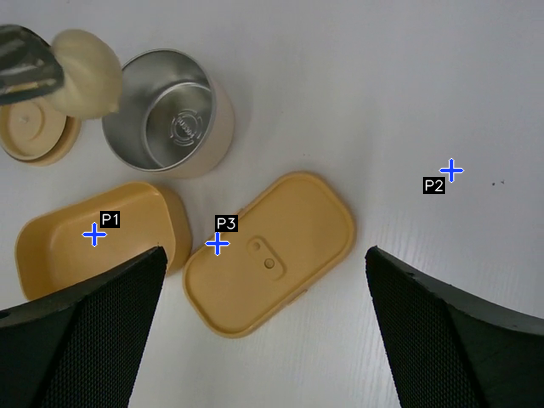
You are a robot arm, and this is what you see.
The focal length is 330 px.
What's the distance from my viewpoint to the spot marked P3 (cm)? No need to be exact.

34

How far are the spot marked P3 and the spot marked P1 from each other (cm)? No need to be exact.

15

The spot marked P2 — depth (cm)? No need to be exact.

30

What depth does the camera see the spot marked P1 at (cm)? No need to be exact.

38

